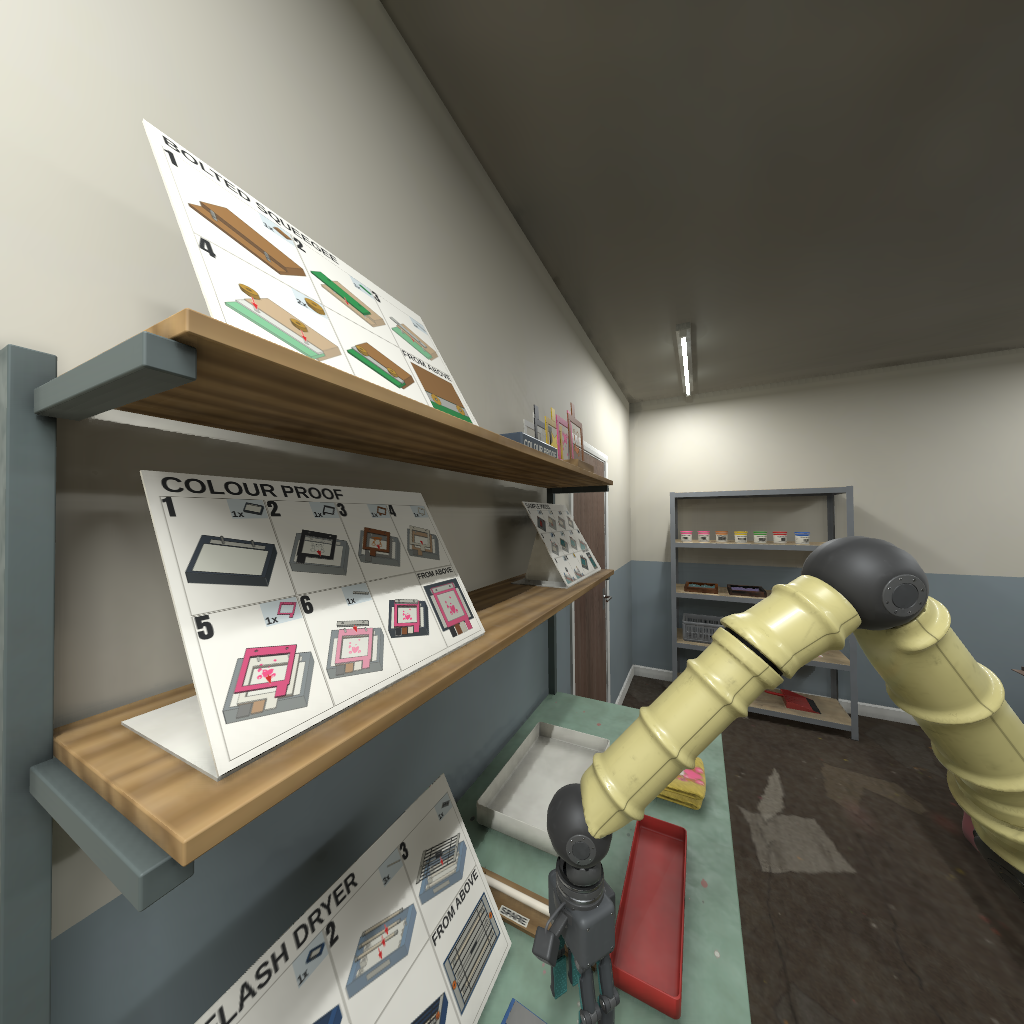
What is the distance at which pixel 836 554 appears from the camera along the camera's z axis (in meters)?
0.451

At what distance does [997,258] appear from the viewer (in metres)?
1.671

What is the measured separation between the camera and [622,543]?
131.29 inches

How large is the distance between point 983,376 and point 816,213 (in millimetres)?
2555

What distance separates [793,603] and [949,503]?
3684 millimetres

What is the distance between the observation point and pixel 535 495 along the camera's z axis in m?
1.570

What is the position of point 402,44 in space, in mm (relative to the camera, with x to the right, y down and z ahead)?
(-263, -1123, 886)

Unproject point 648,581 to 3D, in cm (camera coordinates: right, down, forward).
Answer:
(135.8, 69.1, 366.8)

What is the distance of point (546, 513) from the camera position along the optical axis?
4.272 ft

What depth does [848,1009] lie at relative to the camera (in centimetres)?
118.8

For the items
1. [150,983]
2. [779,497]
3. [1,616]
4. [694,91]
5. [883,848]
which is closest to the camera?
[1,616]

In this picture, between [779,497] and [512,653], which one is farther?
[779,497]

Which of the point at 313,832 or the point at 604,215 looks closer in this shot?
the point at 313,832

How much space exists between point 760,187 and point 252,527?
1.869m

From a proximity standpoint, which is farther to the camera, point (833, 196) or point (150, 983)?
point (833, 196)

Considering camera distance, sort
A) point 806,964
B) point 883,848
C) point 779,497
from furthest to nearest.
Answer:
point 779,497
point 883,848
point 806,964

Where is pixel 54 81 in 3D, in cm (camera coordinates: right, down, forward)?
(-49.8, -46.9, 40.1)

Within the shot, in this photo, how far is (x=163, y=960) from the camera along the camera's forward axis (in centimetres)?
47.2

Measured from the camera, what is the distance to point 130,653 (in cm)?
44.9

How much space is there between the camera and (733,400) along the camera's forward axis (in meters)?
3.354

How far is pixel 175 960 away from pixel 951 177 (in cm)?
272.6

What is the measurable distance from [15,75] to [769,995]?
260.7 centimetres

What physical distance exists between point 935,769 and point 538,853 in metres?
3.074
